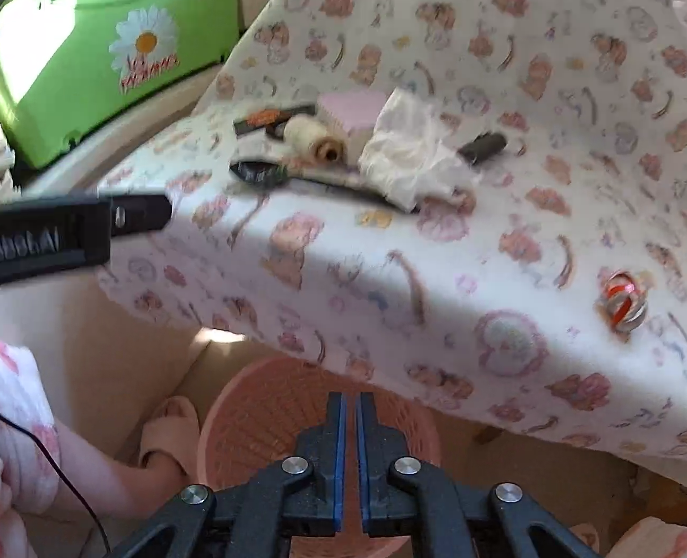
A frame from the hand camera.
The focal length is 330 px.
For this image, determine the depth of the spot at pixel [370, 488].
Options: 13.6 cm | 58.9 cm | 6.5 cm | 28.3 cm
=> 6.5 cm
Give the depth of the spot at pixel [224, 116] relative to the camera.
Options: 56.7 cm | 221.9 cm | 28.6 cm | 112.2 cm
=> 28.6 cm
Range to the spot at pixel [290, 347]?
Options: 15.1 cm | 25.1 cm
=> 25.1 cm
Compute the depth of the spot at pixel [307, 488] in camera coordinates.
Options: 6.7 cm | 4.4 cm
=> 6.7 cm
